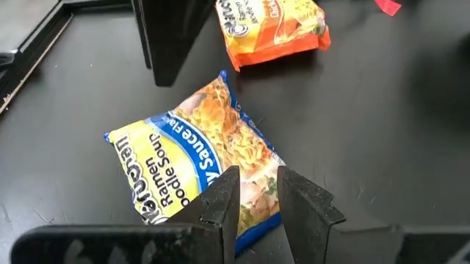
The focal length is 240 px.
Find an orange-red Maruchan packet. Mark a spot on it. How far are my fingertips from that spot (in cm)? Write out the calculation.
Where the fingertips would meet: pixel (259, 175), depth: about 11.0 cm
Orange-red Maruchan packet: pixel (273, 28), depth: about 24.2 cm
Forward = object depth - fingertip depth = 24.2 - 11.0 = 13.2 cm
Right of the fingertips: about 2.7 cm
Down from the fingertips: about -12.7 cm
Straight-line distance = sqrt(forward^2 + right^2 + down^2) = sqrt(13.2^2 + 2.7^2 + (-12.7)^2) = 18.5 cm
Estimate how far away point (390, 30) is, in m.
0.26
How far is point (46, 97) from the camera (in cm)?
27.5
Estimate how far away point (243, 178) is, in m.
0.15
